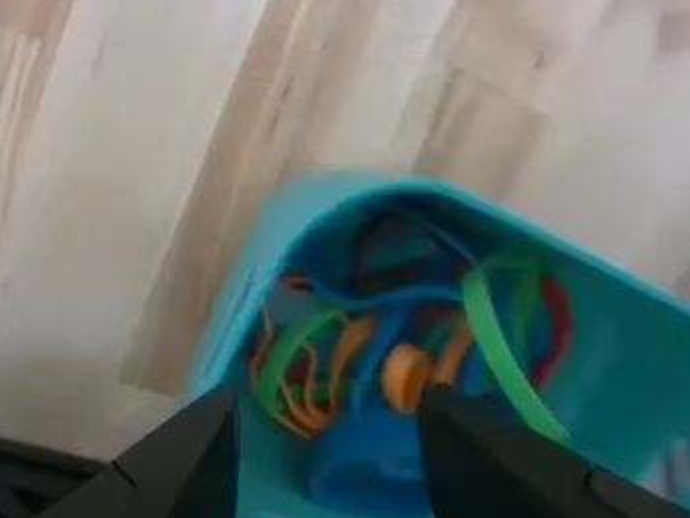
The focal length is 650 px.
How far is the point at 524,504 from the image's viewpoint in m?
0.074

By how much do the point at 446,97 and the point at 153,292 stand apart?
0.332 feet

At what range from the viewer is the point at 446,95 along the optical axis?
192 mm

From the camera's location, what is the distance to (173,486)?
0.215 ft

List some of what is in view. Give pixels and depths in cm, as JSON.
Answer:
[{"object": "teal bin", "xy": [632, 360], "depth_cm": 21.5}]

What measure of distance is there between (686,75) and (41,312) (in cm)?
20.6

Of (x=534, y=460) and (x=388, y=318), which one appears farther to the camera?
(x=388, y=318)

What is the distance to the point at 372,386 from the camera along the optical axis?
0.677 ft

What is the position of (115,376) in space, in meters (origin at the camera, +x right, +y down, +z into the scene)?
(-0.070, 0.036, 0.190)

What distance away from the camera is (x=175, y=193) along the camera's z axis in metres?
0.177

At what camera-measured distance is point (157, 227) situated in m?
0.179

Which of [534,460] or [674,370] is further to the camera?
[674,370]

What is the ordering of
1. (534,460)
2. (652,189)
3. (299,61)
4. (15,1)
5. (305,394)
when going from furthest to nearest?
(652,189) > (305,394) > (299,61) > (15,1) > (534,460)

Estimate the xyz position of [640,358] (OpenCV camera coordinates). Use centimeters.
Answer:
(9.2, 3.1, 21.2)

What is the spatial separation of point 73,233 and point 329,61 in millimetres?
84

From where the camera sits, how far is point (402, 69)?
0.185 m

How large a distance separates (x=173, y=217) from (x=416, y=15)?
0.282 ft

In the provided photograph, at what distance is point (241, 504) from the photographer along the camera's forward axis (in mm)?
173
